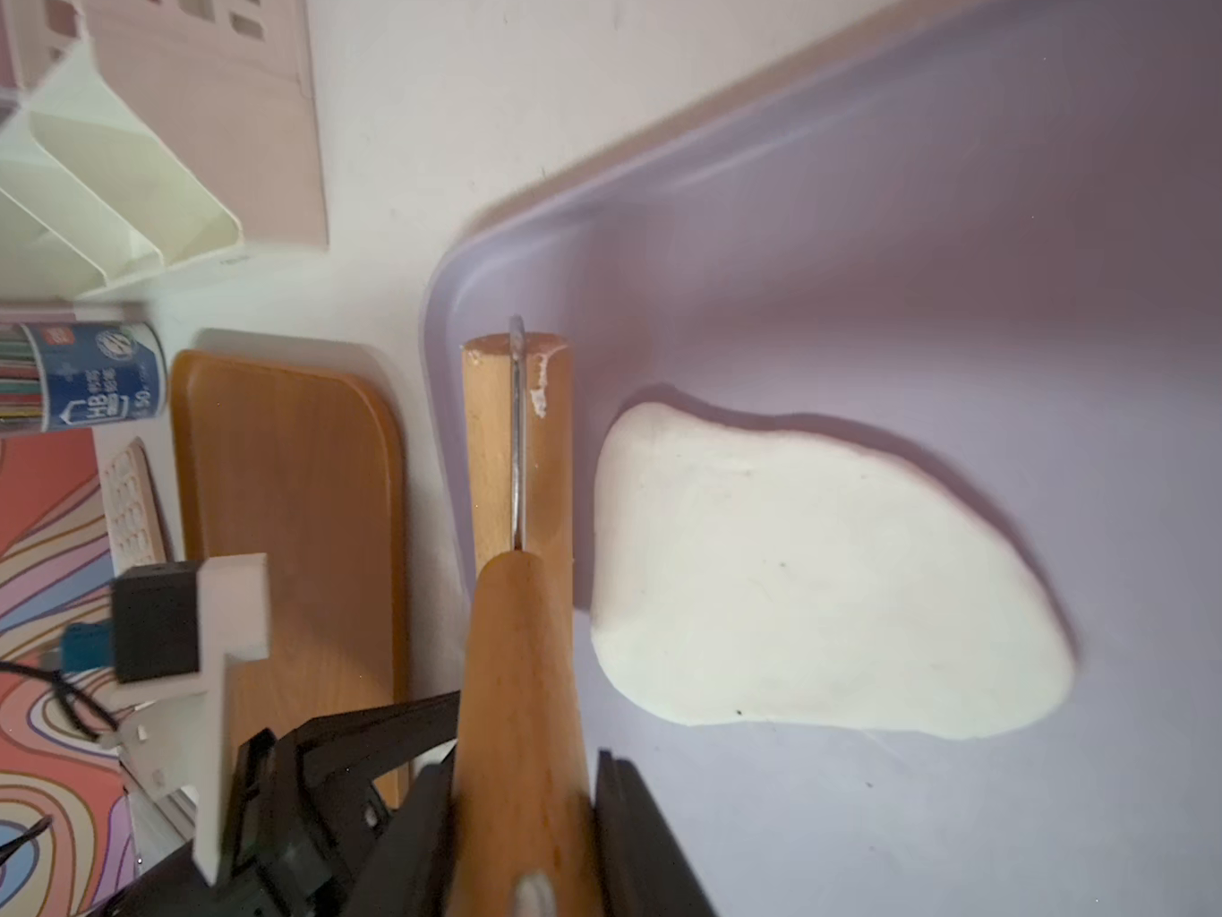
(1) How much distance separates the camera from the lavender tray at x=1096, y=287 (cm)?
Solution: It's about 12.8 centimeters away.
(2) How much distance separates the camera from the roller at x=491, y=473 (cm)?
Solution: It's about 15.8 centimeters away.
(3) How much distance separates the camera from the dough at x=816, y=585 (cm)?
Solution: It's about 17.2 centimeters away.
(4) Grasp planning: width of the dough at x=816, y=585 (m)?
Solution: My estimate is 0.078 meters.
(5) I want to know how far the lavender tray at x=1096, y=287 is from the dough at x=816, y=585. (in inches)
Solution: About 3.5 inches apart.
